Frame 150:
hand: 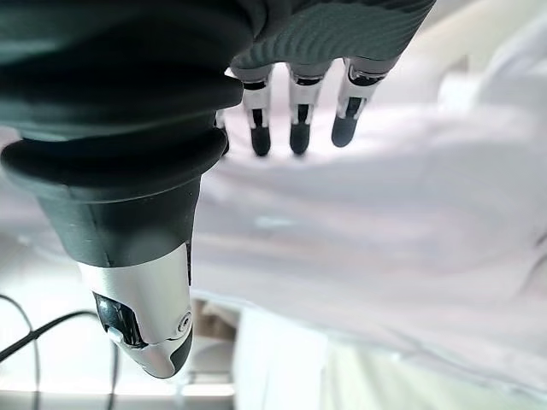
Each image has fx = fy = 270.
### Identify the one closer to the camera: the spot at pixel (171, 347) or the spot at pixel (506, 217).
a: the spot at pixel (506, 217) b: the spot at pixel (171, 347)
b

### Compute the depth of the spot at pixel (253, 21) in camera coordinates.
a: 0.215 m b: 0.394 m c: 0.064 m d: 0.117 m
c

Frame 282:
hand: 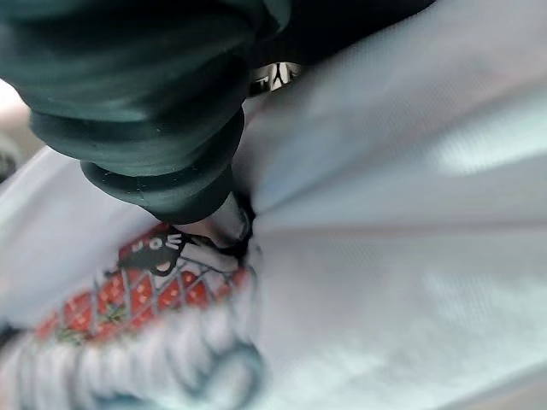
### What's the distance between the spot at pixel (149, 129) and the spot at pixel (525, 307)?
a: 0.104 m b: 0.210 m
a

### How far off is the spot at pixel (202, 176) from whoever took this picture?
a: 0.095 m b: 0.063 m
b

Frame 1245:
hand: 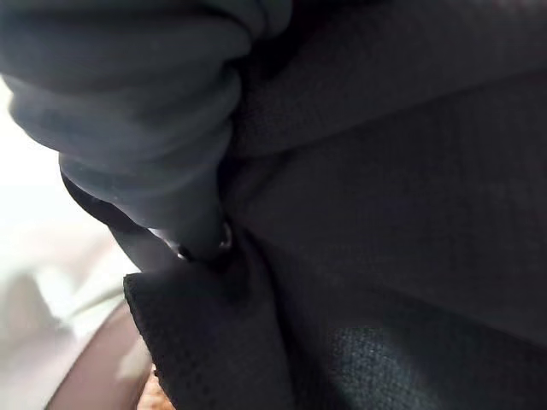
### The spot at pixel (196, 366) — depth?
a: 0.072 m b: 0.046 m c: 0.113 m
a

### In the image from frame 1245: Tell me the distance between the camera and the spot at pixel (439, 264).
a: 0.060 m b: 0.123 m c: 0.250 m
a

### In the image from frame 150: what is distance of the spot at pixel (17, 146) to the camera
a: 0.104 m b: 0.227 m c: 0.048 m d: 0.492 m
c

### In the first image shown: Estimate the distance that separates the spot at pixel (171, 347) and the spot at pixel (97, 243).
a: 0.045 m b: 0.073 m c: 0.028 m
a

